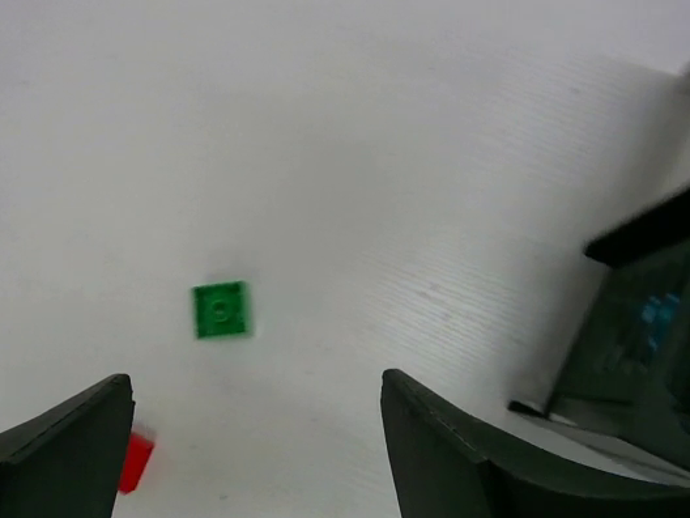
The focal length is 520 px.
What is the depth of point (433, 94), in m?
0.316
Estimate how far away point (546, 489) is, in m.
0.064
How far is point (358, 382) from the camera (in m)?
0.306
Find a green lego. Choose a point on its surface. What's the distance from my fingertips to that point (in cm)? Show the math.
Where the fingertips would meet: pixel (256, 383), depth: about 14.9 cm
Green lego: pixel (221, 305), depth: about 30.4 cm
Ahead = object depth - fingertip depth = 30.4 - 14.9 = 15.5 cm
Right of the fingertips: about -2.6 cm
Down from the fingertips: about -2.6 cm
Total distance = sqrt(ahead^2 + right^2 + down^2) = sqrt(15.5^2 + (-2.6)^2 + (-2.6)^2) = 15.9 cm
